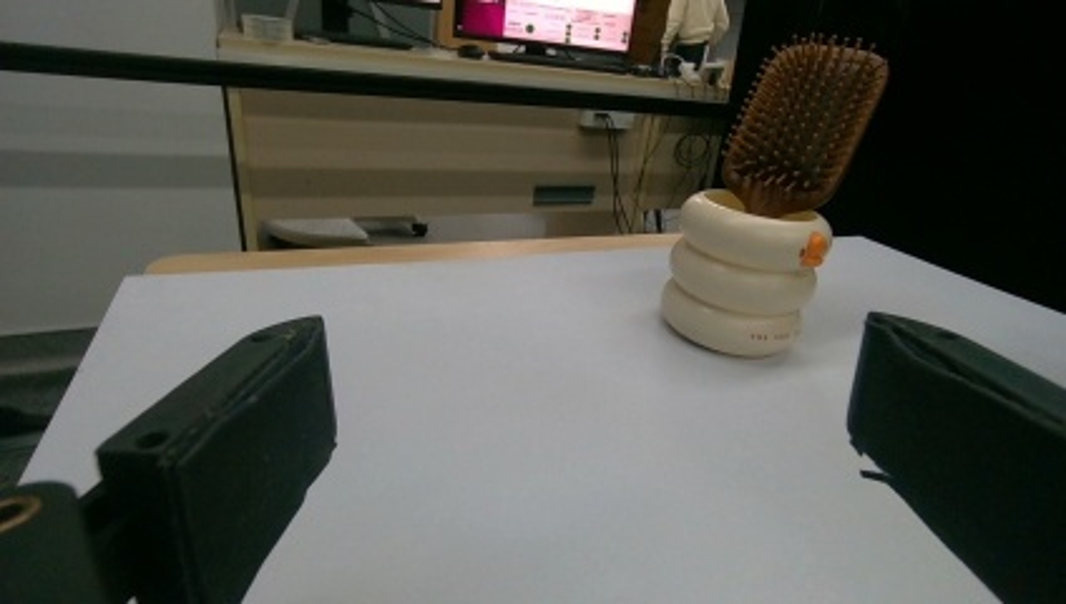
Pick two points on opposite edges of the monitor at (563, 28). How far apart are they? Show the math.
Actual span ≈ 58.8 cm
Edges: (453, 28), (629, 28)
Span in pixels = 629 - 453 = 176 px
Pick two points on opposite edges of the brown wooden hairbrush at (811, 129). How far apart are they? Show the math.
Actual span ≈ 8.0 cm
Edges: (748, 100), (853, 149)
Span in pixels = √((853 - 748)² + (149 - 100)²) = 116 px
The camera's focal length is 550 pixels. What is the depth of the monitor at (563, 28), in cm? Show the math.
Depth = focal length × actual span / span in pixels = 550 × 58.8 / 176 = 183.8 cm
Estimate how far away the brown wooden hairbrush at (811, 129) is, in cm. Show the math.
Depth = focal length × actual span / span in pixels = 550 × 8.0 / 116 = 37.9 cm
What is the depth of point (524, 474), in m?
0.26
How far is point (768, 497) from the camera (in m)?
0.26
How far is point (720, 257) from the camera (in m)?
0.36
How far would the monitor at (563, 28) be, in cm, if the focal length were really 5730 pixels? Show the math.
Depth = focal length × actual span / span in pixels = 5730 × 58.8 / 176 = 1914.3 cm
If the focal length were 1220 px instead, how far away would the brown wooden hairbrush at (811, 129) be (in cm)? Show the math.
Depth = focal length × actual span / span in pixels = 1220 × 8.0 / 116 = 84.1 cm
